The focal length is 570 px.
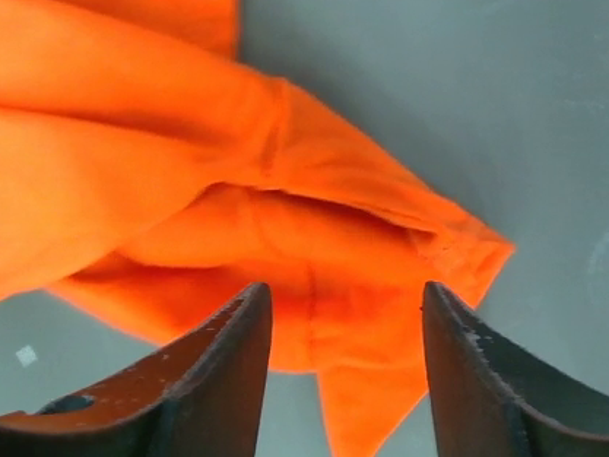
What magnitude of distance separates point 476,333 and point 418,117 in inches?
4.54

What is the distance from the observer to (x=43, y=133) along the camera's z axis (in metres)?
0.18

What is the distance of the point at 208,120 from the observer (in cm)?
18.0

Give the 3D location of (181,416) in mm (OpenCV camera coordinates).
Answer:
(-15, 24, 74)

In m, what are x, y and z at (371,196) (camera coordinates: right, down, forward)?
(0.022, -0.010, 0.182)

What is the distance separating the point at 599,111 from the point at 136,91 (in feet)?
0.51

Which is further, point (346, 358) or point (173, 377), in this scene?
point (346, 358)

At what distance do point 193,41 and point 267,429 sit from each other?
15.6 centimetres

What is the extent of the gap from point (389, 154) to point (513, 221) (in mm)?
53

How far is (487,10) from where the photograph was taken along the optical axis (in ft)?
0.62

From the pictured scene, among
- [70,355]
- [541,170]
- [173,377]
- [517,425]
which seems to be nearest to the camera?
[517,425]

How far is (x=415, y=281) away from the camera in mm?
197

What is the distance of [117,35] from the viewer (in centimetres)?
17.6

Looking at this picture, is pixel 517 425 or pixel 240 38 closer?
pixel 517 425

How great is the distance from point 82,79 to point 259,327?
0.10 m

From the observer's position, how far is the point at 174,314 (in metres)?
0.20

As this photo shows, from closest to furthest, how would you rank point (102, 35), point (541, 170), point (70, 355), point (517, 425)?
point (517, 425)
point (102, 35)
point (541, 170)
point (70, 355)

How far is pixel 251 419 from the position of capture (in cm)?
12.2

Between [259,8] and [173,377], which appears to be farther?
[259,8]

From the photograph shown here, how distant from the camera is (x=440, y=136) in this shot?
7.97 inches

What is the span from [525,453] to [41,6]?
0.18m

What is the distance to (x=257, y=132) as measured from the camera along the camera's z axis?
0.18 metres

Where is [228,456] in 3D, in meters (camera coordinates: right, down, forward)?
(-0.013, 0.039, 0.101)
